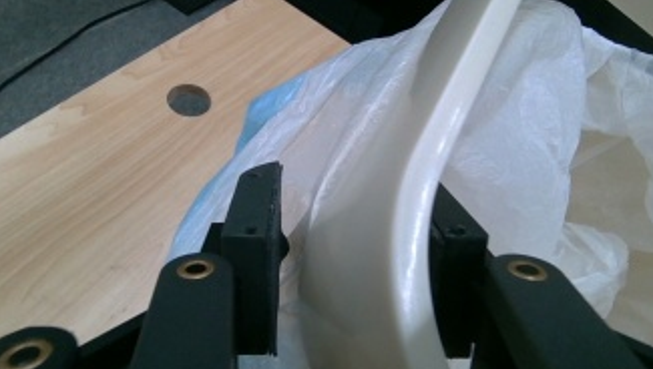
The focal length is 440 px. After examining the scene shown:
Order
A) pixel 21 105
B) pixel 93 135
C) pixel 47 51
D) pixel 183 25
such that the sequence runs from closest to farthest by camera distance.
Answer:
1. pixel 93 135
2. pixel 21 105
3. pixel 47 51
4. pixel 183 25

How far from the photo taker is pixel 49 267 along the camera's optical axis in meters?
0.344

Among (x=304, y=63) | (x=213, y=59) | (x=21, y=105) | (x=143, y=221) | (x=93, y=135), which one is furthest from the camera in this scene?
(x=21, y=105)

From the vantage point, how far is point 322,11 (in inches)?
59.60

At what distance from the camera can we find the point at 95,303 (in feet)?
1.119

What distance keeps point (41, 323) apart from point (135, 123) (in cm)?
21.1

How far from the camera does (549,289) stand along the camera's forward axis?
0.233ft

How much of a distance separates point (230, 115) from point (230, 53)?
105 millimetres

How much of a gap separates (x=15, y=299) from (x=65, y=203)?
0.091 m

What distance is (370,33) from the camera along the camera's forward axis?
1.458 metres

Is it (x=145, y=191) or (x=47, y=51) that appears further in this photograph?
(x=47, y=51)

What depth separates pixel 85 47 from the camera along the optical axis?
1.298m

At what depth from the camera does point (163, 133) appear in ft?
1.476

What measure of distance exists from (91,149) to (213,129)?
4.96 inches

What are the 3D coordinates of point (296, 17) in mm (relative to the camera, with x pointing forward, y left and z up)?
(626, 45, 244)

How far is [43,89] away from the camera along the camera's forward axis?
3.848 feet

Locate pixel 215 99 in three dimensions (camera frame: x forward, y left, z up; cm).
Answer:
(49.7, 12.9, 9.9)

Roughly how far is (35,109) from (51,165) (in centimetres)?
93.8

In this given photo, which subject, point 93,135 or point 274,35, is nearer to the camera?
point 93,135

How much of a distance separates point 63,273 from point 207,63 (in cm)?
29.5

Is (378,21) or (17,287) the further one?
(378,21)

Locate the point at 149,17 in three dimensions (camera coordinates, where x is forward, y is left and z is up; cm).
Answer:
(144.7, 61.1, 57.9)

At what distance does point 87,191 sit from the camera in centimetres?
38.8
